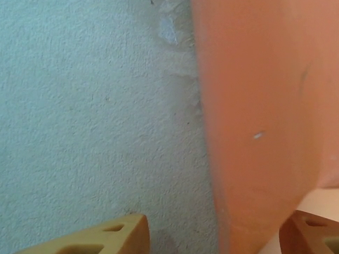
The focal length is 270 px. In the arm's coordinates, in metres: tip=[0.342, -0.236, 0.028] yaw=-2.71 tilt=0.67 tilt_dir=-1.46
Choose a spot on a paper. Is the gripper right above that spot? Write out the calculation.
Paper: pixel (269, 97)
Where the gripper would land: (205, 218)
Gap right in the image ≈ 0.024 m
Gap up in the image ≈ 0.047 m
Image right, in the arm's axes = (cos(yaw), sin(yaw)) = (cos(-2.71), sin(-2.71)) = (-0.908, -0.418)
Image up, in the arm's axes = (-sin(yaw), cos(yaw)) = (0.418, -0.908)
Move = gap right × image right + gap up × image up = 0.024 × (-0.908, -0.418) + 0.047 × (0.418, -0.908) = (-0.002, -0.053) m
Target = tip + move = (0.342, -0.236) + (-0.002, -0.053) = (0.340, -0.289) m
Distance to move = √((-0.002)² + (-0.053)²) = 0.053 m
Lined up (within 0.02 m)? 0.053 ≥ 0.02, so no
